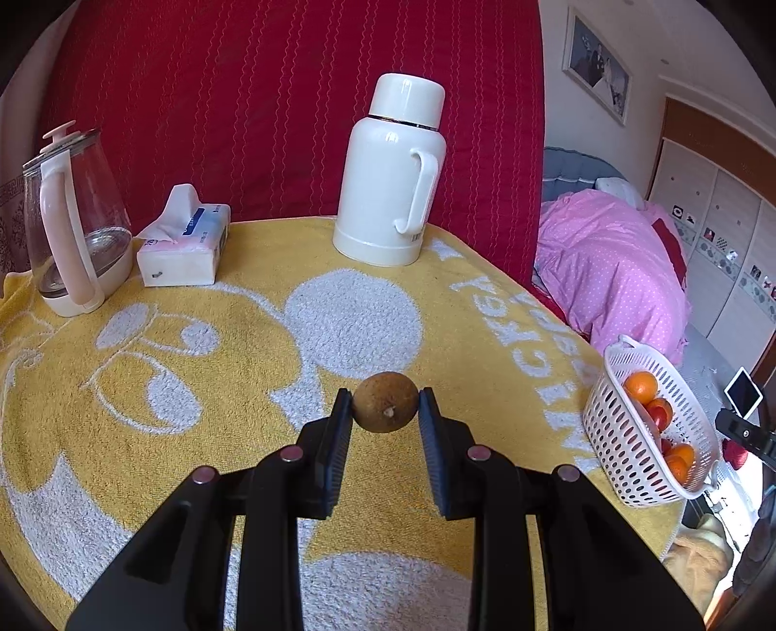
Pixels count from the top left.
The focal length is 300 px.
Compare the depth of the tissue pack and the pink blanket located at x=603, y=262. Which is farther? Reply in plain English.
The pink blanket is deeper.
